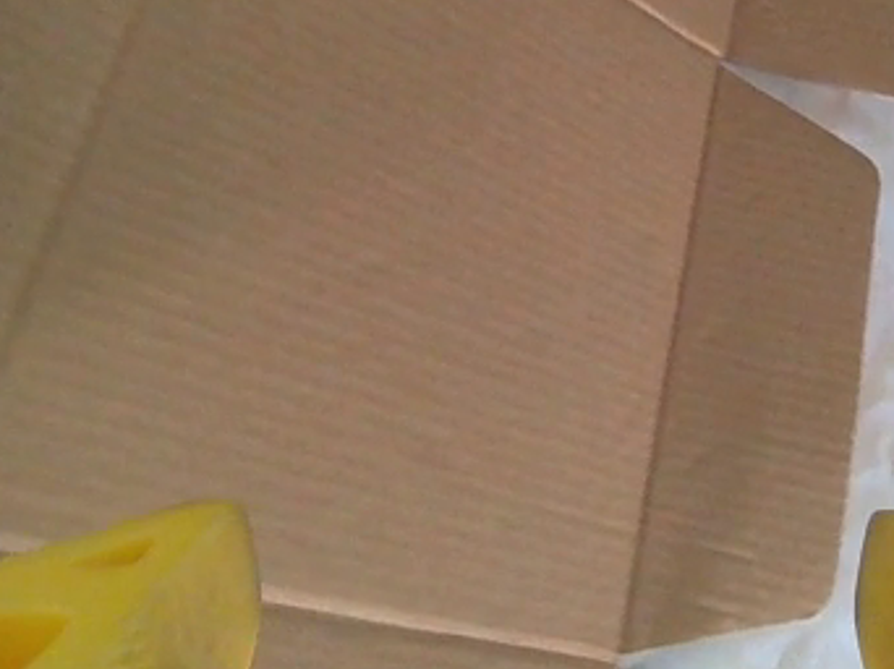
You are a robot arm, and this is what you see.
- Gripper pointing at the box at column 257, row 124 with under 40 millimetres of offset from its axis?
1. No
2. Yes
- 1
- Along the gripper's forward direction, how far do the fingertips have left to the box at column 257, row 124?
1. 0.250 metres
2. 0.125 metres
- 2
